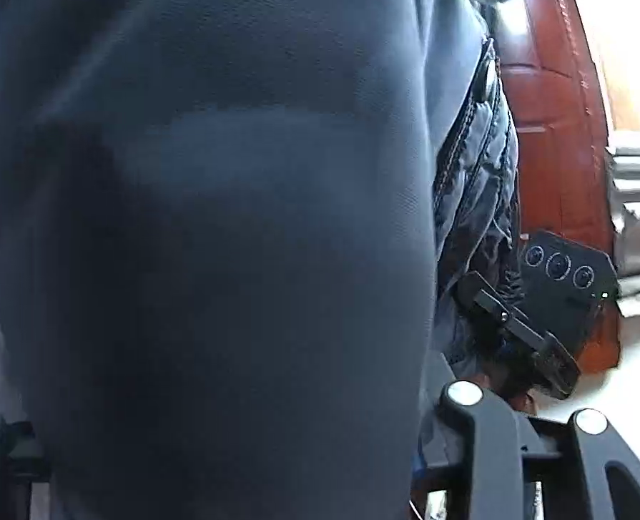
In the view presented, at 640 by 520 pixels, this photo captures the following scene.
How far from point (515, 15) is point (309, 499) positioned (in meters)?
1.605

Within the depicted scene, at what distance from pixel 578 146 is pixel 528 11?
1.650 ft

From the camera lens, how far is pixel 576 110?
1.241 meters

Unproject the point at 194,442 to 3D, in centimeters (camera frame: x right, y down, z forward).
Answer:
(-2.0, 3.1, 6.6)

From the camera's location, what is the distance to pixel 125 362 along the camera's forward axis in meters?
0.065

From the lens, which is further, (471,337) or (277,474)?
(471,337)

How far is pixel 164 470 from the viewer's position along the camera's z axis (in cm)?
6.6

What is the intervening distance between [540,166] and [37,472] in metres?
1.513

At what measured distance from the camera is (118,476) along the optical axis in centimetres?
6.7

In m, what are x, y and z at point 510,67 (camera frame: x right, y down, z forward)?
(0.662, -0.628, 1.281)

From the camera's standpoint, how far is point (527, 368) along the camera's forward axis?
19.4 cm

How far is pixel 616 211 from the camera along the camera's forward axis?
1.217m

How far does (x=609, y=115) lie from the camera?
1.255 m

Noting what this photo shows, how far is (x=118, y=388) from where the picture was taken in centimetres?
6.5

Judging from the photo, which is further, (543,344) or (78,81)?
(543,344)

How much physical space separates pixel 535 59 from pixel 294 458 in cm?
156.2

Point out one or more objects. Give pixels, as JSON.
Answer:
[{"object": "pants", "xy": [200, 164]}]
